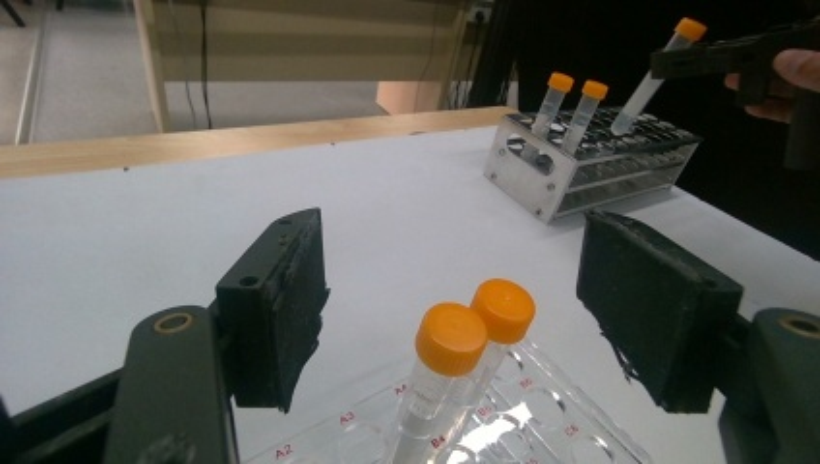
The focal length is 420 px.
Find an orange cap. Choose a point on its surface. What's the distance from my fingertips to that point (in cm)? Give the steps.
Where the fingertips would meet: pixel (446, 239), depth ≈ 11.2 cm
Orange cap: pixel (451, 337), depth ≈ 12.5 cm
Ahead = object depth - fingertip depth = 12.5 - 11.2 = 1.3 cm
Right of the fingertips ≈ 0.3 cm
Down from the fingertips ≈ 2.9 cm
Total distance = sqrt(ahead^2 + right^2 + down^2) = sqrt(1.3^2 + 0.3^2 + 2.9^2) = 3.2 cm
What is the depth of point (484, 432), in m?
0.160
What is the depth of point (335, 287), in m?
0.302
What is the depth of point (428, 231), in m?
0.375
